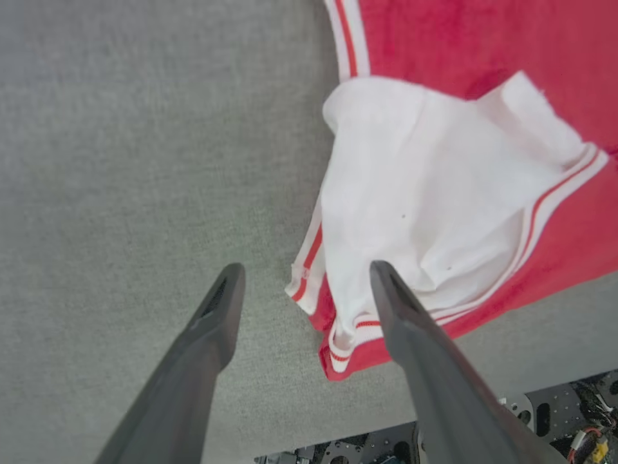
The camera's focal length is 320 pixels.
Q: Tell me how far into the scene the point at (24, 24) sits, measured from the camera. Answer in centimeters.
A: Approximately 12.5 centimeters.
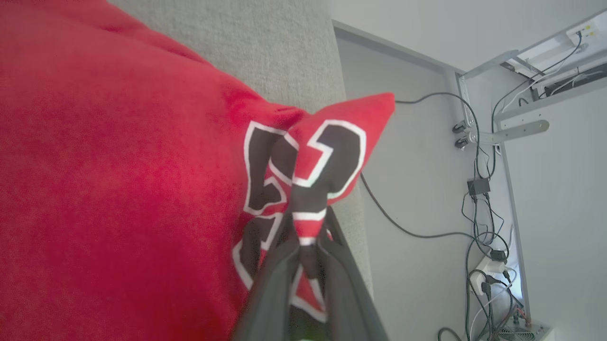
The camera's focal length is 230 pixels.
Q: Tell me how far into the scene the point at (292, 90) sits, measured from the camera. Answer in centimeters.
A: Approximately 18.8 centimeters.
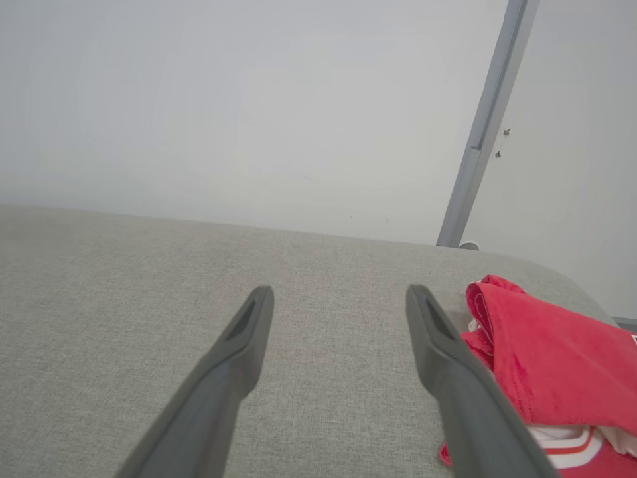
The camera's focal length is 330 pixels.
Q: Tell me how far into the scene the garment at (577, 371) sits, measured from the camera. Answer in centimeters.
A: Approximately 19.9 centimeters.
